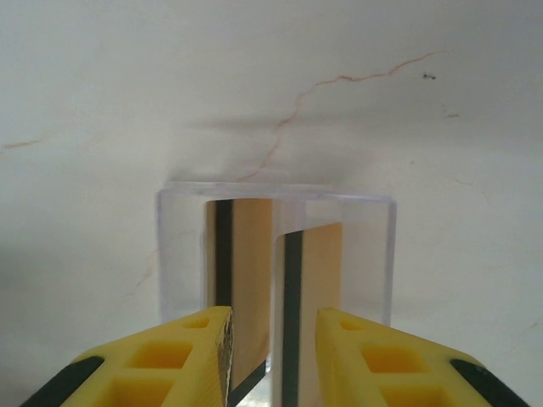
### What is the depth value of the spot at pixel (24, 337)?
approx. 0.217 metres

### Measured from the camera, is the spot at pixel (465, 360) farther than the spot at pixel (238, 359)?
nope

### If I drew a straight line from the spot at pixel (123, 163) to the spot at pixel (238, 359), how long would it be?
approx. 0.129 metres

